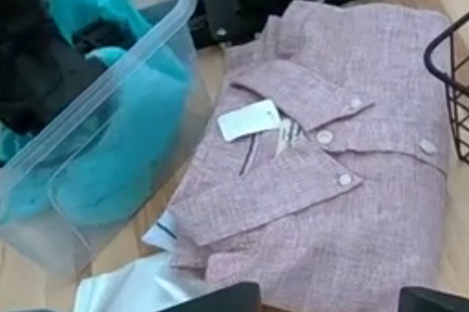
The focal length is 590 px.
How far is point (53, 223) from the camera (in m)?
0.476
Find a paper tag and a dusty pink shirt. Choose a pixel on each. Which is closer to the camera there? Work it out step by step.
Paper tag: at (256, 117), depth ≈ 49.9 cm
Dusty pink shirt: at (307, 214), depth ≈ 43.5 cm
Comparison: 43.5 < 49.9
Answer: dusty pink shirt
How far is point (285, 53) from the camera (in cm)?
55.0
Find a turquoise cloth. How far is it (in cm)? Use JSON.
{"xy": [97, 176], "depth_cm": 48.5}
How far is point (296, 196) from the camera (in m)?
0.443
